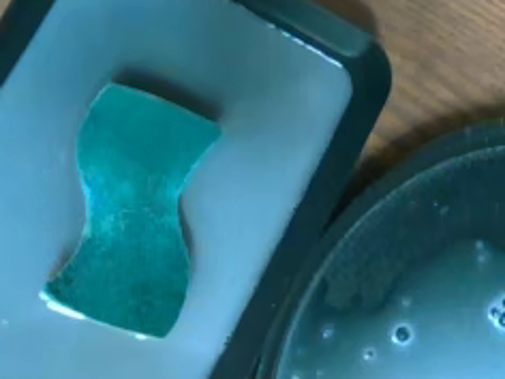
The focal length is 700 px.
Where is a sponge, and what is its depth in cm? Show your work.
Location: (123, 281)
Edge pixels: (109, 325), (157, 96)
Span in the image = √((157 − 109)² + (325 − 96)²) = 234 px
True span ≈ 11.7 cm
Distance = focal length × true span ÷ span in the image = 700 × 11.7 ÷ 234 = 35.0 cm
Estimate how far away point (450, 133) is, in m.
0.402
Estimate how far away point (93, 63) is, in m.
0.377
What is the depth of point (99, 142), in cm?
35.0
